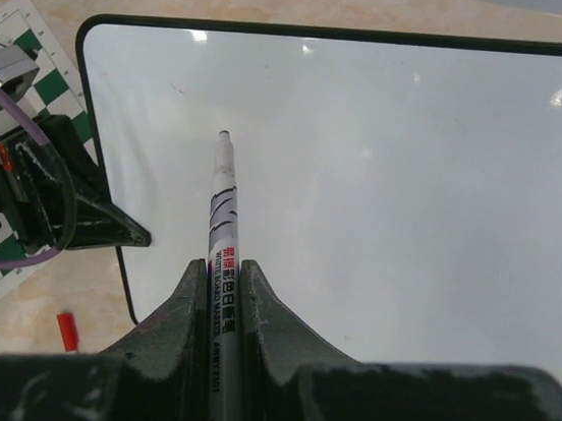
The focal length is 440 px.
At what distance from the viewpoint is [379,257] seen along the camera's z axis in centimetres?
30.9

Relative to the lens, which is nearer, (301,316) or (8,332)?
(301,316)

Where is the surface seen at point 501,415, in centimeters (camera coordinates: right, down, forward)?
(1.6, 1.5, 3.4)

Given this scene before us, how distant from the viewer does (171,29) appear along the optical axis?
0.811ft

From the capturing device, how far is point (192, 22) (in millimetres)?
242

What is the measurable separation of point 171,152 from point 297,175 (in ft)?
0.287

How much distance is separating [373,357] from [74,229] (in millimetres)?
259

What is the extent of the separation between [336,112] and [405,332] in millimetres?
185

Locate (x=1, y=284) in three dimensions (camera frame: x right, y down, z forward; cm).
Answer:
(-31.8, 8.4, 47.3)

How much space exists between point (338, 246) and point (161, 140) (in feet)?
0.465

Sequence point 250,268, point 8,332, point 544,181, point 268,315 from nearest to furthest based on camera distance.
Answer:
1. point 268,315
2. point 250,268
3. point 544,181
4. point 8,332

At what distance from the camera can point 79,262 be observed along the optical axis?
1.544 feet

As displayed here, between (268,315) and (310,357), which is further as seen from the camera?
(268,315)

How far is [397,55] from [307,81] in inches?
1.91

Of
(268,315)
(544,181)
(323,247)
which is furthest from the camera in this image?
(323,247)

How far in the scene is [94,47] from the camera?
10.33 inches

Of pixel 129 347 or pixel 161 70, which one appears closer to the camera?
pixel 129 347

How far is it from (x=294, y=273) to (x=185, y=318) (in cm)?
24.8

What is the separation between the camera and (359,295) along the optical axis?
334 mm

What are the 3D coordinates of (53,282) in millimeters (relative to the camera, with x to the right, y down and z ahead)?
(-254, 80, 469)

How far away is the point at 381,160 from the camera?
10.50 inches

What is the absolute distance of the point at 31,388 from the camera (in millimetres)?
32

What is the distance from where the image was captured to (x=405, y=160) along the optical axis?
264 mm
